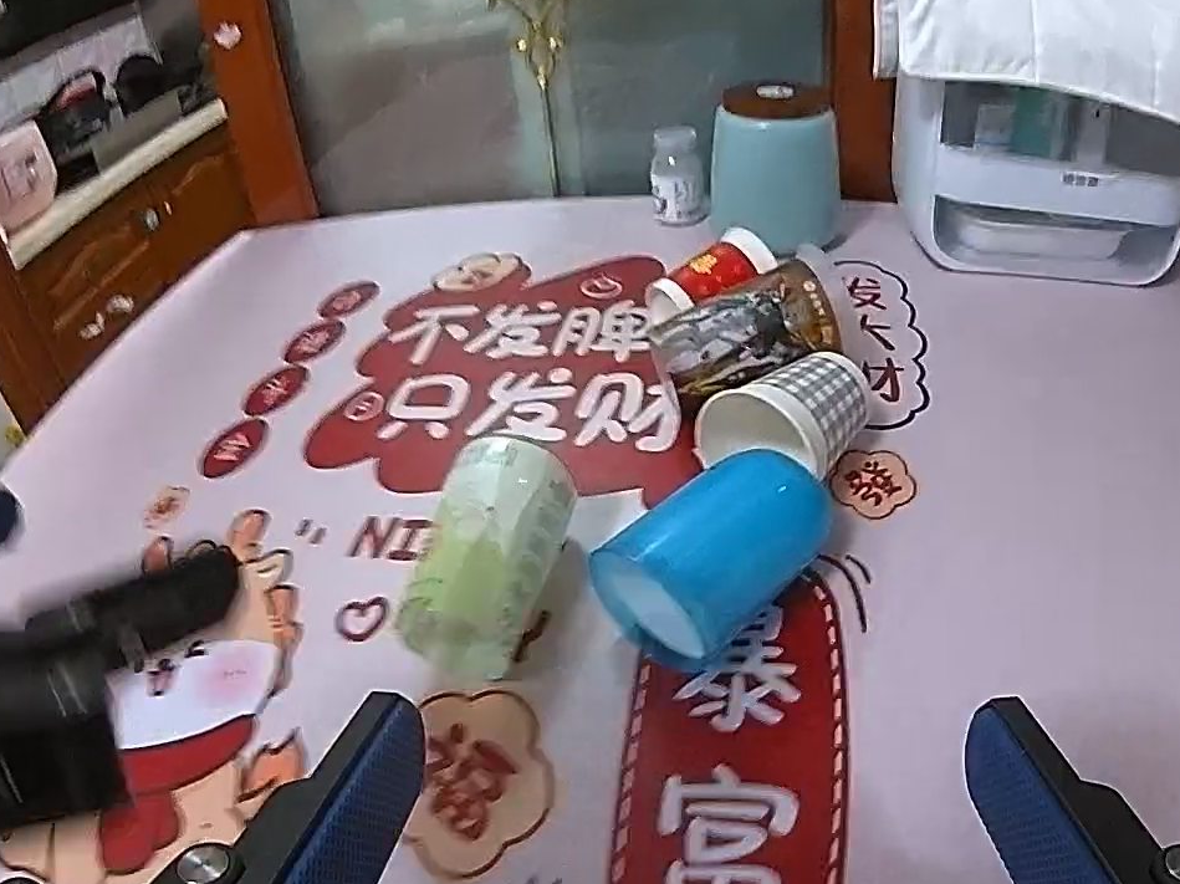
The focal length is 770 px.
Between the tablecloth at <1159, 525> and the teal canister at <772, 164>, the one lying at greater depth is the teal canister.
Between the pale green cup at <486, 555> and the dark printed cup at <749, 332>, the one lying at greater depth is the dark printed cup.
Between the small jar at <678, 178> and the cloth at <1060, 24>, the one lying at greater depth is the small jar.
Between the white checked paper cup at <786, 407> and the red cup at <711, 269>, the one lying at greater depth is the red cup.
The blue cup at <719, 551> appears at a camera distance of 0.32 metres.
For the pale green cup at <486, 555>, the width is 0.06 metres.
